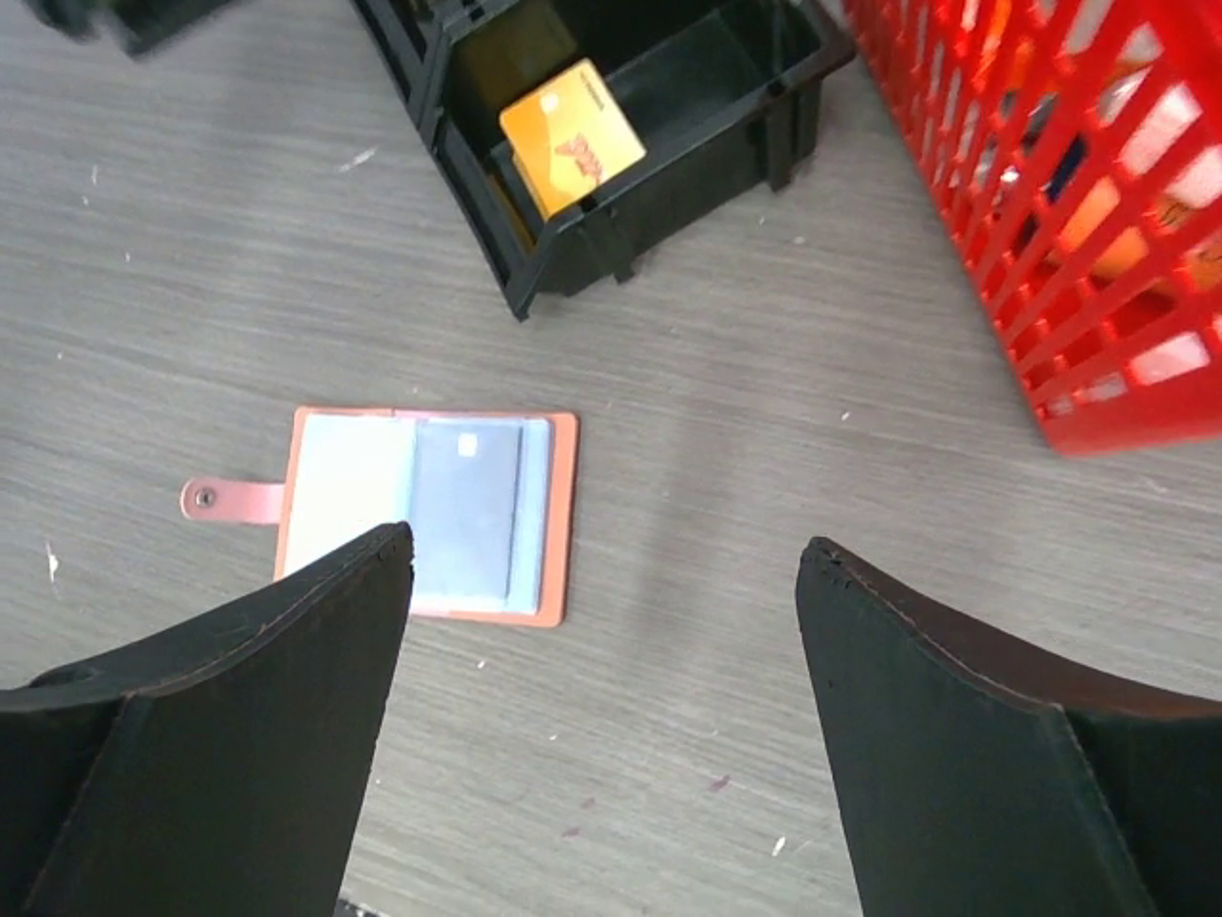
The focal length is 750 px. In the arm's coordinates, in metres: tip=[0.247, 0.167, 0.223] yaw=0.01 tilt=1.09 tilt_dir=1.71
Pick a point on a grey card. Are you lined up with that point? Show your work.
Grey card: pixel (466, 507)
Spot straight below the gripper: (711, 582)
Error right in the picture ~ -0.116 m
Error up in the picture ~ 0.036 m
Picture right, in the arm's axes = (cos(yaw), sin(yaw)) = (cos(0.01), sin(0.01)) = (1.000, 0.010)
Picture up, in the arm's axes = (-sin(yaw), cos(yaw)) = (-0.010, 1.000)
Move = error right * picture right + error up * picture up = -0.116 * (1.000, 0.010) + 0.036 * (-0.010, 1.000) = (-0.116, 0.035) m
New position = tip + move = (0.247, 0.167) + (-0.116, 0.035) = (0.131, 0.202) m
Length of the move = sqrt((-0.116)**2 + 0.035**2) = 0.121 m
Lined up (within 0.02 m)? 0.121 >= 0.02, so no
